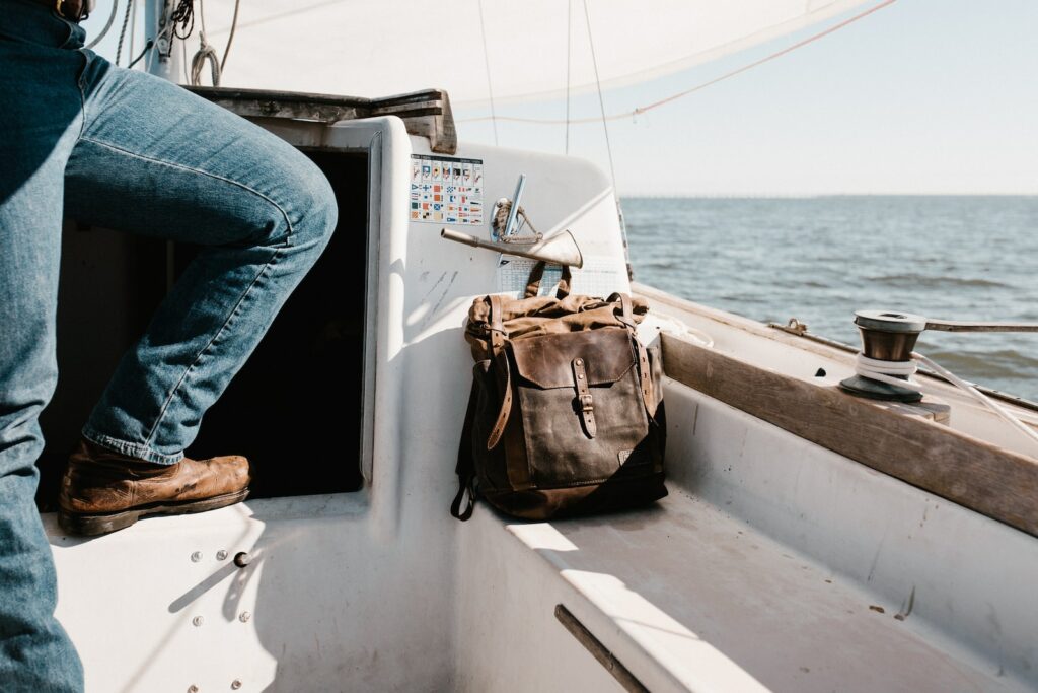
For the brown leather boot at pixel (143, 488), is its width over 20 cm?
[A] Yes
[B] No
[B]
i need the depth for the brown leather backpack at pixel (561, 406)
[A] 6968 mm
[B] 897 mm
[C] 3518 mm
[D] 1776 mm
[D]
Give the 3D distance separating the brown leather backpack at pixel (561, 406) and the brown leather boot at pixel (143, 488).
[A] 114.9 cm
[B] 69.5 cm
[B]
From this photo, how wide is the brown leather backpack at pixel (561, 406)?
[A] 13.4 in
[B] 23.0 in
[A]
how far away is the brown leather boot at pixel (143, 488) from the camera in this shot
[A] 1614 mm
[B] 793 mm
[A]
